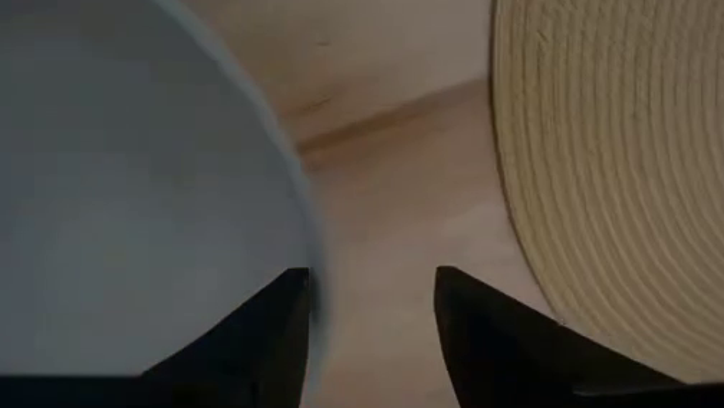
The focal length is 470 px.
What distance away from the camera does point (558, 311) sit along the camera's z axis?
0.639ft

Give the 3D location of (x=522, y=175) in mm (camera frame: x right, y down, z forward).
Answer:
(58, -10, 172)

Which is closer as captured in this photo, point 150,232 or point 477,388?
point 477,388

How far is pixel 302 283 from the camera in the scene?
93mm

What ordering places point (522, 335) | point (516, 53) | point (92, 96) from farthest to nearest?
point (516, 53) → point (92, 96) → point (522, 335)

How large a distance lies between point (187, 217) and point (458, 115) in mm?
99

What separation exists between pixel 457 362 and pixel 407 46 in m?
0.101

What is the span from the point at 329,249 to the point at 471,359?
9.0 centimetres

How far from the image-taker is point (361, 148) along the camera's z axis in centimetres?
15.9

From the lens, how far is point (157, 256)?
0.155 meters

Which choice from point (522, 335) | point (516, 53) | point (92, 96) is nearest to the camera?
point (522, 335)

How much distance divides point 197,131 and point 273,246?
46 mm

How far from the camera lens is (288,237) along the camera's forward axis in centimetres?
16.2

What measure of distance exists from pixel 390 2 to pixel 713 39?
0.383 ft

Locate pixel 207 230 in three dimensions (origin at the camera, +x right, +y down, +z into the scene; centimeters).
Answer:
(-5.3, 0.9, 15.6)

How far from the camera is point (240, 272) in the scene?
16.2cm

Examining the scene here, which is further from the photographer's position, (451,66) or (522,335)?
(451,66)

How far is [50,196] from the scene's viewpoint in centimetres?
14.3

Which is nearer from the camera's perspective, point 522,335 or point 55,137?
point 522,335

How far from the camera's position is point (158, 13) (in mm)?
132

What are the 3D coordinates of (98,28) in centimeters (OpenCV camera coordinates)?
(-7.7, -5.1, 13.0)

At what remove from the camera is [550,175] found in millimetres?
174

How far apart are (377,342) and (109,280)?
0.102 meters
